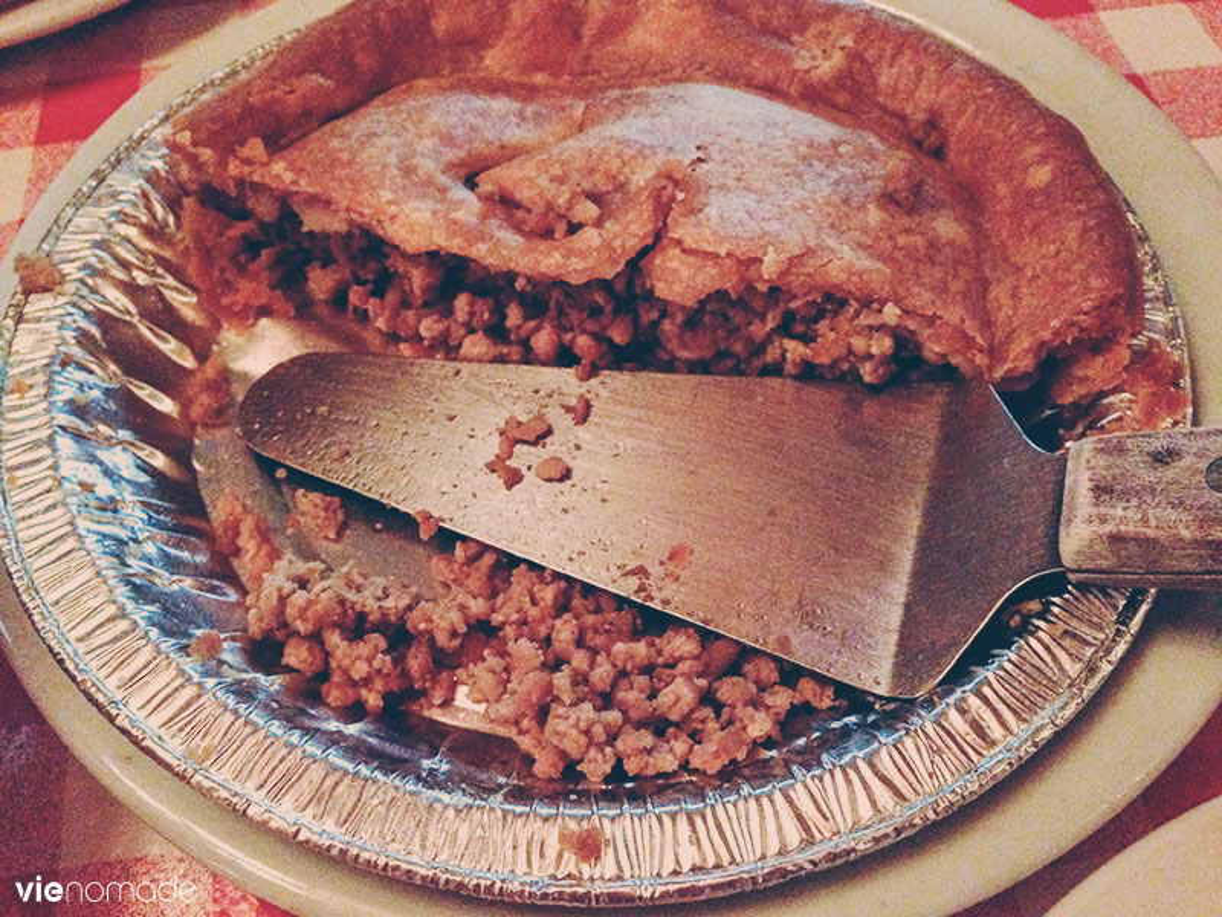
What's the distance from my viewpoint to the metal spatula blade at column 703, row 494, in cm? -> 26.9 cm
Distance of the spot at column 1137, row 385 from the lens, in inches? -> 10.5 in
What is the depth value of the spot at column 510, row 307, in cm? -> 29.6 cm
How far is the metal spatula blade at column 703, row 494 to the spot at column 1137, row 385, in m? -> 0.081 m
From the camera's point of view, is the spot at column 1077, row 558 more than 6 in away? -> yes
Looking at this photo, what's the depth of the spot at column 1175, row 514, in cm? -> 23.1 cm
